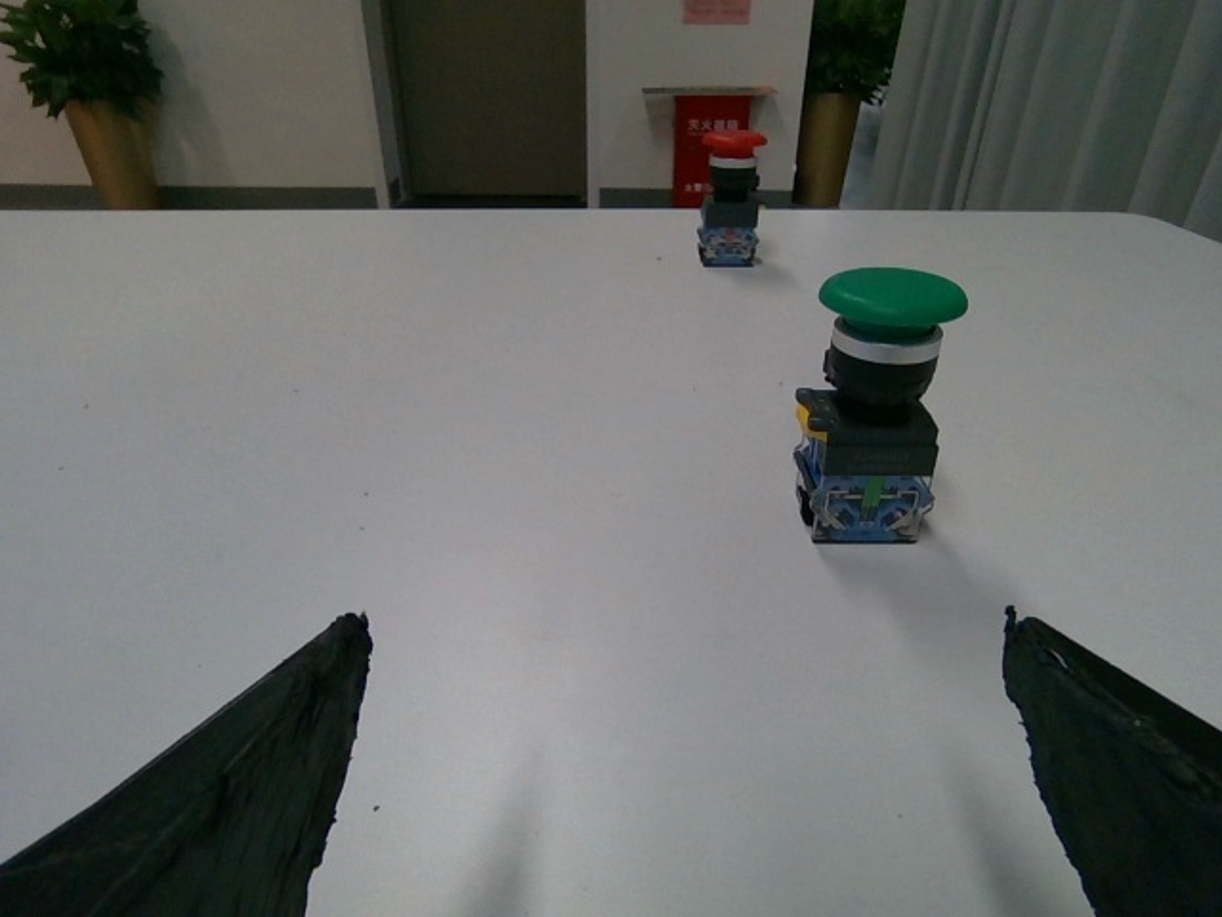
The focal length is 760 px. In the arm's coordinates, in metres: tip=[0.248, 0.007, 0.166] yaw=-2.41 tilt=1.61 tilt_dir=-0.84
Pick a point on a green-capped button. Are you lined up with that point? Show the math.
Green-capped button: pixel (879, 411)
Going straight down, the gripper lands: below the picture
Offset right in the picture: about 0.068 m
Offset up in the picture: about 0.122 m
Picture right, in the arm's axes = (cos(yaw), sin(yaw)) = (cos(-2.41), sin(-2.41)) = (-0.744, -0.668)
Picture up, in the arm's axes = (-sin(yaw), cos(yaw)) = (0.668, -0.744)
Move = offset right * picture right + offset up * picture up = 0.068 * (-0.744, -0.668) + 0.122 * (0.668, -0.744) = (0.031, -0.136) m
New position = tip + move = (0.248, 0.007) + (0.031, -0.136) = (0.279, -0.129) m
Length of the move = sqrt(0.031^2 + (-0.136)^2) = 0.139 m
Lined up (within 0.02 m)? 0.139 >= 0.02, so no
